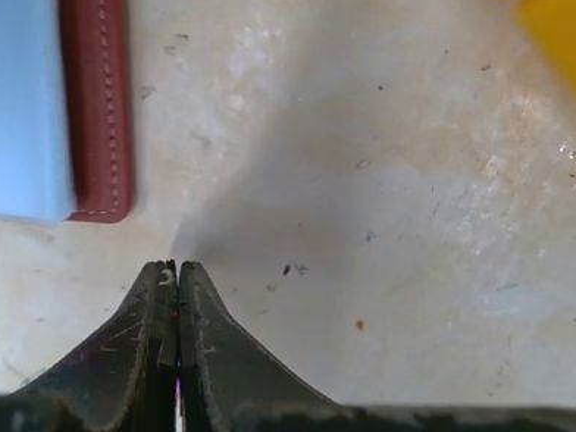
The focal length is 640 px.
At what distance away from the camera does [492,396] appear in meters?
0.157

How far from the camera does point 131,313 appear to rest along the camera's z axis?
0.105 metres

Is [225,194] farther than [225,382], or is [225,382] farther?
[225,194]

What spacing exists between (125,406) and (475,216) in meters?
0.098

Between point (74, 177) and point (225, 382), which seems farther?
point (74, 177)

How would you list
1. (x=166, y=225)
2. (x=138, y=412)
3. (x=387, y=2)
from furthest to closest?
1. (x=166, y=225)
2. (x=387, y=2)
3. (x=138, y=412)

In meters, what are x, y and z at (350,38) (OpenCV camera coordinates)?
(0.013, -0.037, 0.135)

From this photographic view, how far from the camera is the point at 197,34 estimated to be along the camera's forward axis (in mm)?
139

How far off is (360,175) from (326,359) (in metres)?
0.047

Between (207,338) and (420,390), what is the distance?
8.0 centimetres

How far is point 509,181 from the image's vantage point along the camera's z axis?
0.463ft

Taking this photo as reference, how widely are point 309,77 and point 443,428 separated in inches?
4.41

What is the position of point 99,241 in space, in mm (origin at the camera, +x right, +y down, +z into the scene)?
(-48, 7, 158)

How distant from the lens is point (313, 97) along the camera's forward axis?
5.52 inches

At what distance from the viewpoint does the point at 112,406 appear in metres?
0.070

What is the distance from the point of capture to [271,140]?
0.474 ft

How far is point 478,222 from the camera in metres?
0.145

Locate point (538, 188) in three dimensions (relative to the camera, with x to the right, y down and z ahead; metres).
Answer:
(0.051, -0.006, 0.141)

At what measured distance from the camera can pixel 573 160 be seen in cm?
13.8

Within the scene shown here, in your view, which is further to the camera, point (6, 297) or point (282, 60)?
point (6, 297)

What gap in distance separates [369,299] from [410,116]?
0.043 m

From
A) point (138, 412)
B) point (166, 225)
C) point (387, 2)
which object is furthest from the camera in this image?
point (166, 225)

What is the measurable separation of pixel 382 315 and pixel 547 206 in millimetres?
43
